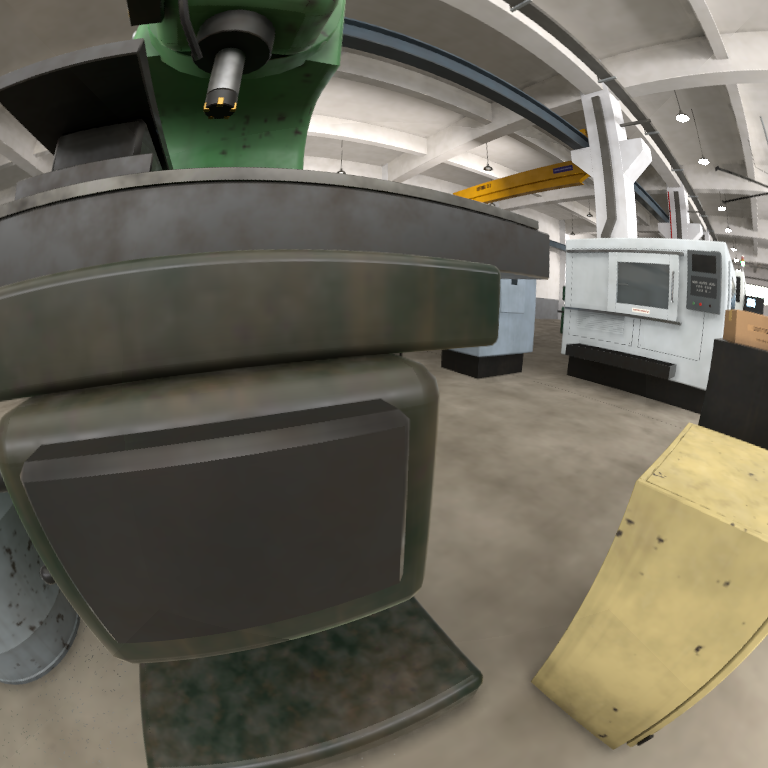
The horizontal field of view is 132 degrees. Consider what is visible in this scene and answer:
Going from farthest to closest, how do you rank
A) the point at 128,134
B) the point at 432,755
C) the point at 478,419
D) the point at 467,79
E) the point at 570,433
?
1. the point at 467,79
2. the point at 478,419
3. the point at 570,433
4. the point at 432,755
5. the point at 128,134

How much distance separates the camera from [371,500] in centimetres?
24.4

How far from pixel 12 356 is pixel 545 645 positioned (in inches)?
44.74

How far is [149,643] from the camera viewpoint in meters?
0.221

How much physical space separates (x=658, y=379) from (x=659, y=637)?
3277 mm

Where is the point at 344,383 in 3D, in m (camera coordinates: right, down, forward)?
(-0.033, 0.000, 0.281)

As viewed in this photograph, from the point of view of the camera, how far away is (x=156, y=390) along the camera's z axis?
0.734ft

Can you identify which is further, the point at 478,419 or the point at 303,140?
the point at 478,419

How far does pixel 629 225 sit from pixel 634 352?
123.44 inches

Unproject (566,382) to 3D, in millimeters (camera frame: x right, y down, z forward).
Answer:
(1994, -16, 3270)

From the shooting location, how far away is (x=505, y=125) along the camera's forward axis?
569.2 centimetres

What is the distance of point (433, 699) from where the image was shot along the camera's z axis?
43.5 centimetres

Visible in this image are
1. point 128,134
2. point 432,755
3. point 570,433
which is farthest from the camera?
point 570,433

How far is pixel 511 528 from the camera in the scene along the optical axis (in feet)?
3.697

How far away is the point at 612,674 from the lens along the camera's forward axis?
336 mm

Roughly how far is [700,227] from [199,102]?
39.148 feet

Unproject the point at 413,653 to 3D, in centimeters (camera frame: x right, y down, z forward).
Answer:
(6.3, 58.0, 55.1)

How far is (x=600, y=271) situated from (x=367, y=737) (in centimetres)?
393.0

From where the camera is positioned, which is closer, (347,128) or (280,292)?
(280,292)

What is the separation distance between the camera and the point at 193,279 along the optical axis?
0.794 ft

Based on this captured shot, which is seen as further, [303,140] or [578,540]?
[578,540]

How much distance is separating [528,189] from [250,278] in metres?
8.790

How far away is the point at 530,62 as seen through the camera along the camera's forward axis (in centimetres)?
390.5
